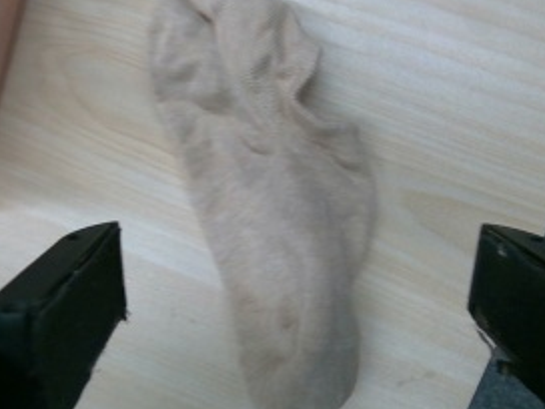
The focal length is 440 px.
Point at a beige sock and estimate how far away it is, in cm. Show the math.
Position in the image: (281, 183)
Opposite edges: (200, 219), (366, 166)
Size in the image = √((366 − 200)² + (219 − 166)²) = 174 px
True size ≈ 7.3 cm
Distance from the camera = focal length × true size / size in the image = 440 × 7.3 / 174 = 18.5 cm
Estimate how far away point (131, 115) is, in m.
0.188
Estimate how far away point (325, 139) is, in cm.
17.1
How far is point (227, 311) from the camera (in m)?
0.191
